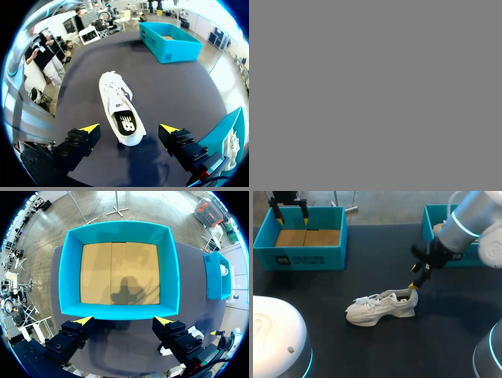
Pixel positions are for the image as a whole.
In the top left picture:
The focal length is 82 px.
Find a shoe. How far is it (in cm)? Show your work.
Pixel: (116, 94)
Opposite edges: (106, 114), (132, 104)
Size in the image = sqrt((132 - 106)^2 + (114 - 104)^2) = 28 px
Real size: about 7.1 cm
Distance from the camera = focal length * real size / size in the image = 82 * 7.1 / 28 = 20.8 cm
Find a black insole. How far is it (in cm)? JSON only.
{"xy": [125, 123], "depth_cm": 23.5}
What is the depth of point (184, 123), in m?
0.244
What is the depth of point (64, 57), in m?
2.065
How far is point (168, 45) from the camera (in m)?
0.281
